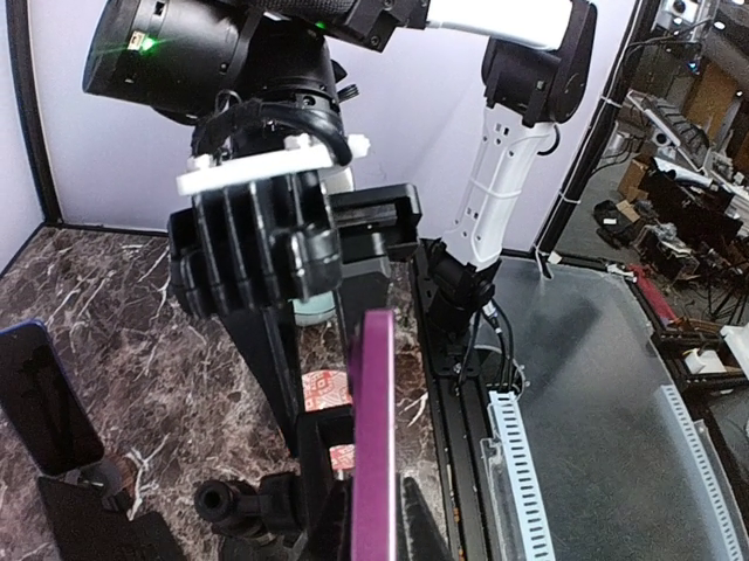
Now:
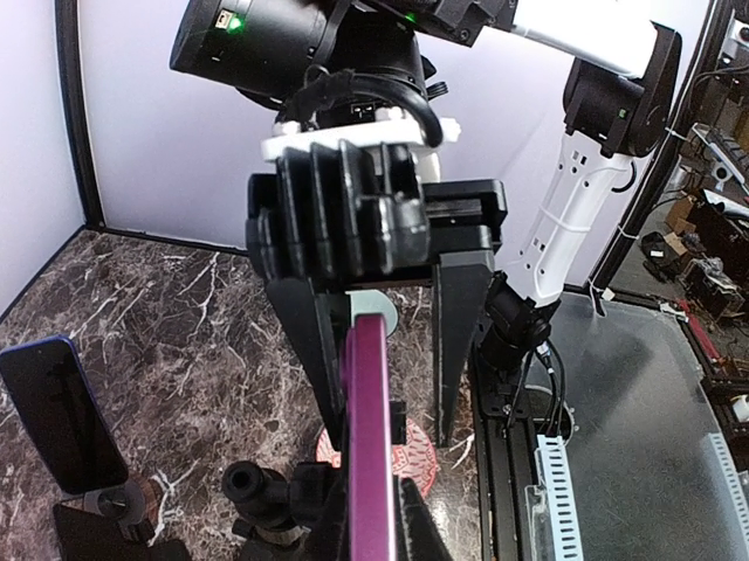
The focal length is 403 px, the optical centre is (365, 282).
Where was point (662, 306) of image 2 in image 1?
[610, 268]
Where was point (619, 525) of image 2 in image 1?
[576, 473]
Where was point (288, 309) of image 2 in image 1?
moved
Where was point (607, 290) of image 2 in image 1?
[553, 254]
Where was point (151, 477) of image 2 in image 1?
[125, 455]
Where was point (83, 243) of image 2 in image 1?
[44, 240]
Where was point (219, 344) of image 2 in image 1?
[180, 324]
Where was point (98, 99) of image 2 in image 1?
[51, 98]
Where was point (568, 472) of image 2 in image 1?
[521, 425]
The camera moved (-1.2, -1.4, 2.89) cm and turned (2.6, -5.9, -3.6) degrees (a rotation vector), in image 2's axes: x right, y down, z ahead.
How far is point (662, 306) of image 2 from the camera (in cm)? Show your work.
Same point in image 1: (610, 268)
Lens distortion: too large to triangulate
Depth by eye ≈ 72.6 cm
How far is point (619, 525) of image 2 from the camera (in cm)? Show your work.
Same point in image 1: (576, 473)
Lens distortion: too large to triangulate
Depth by eye ≈ 36.3 cm
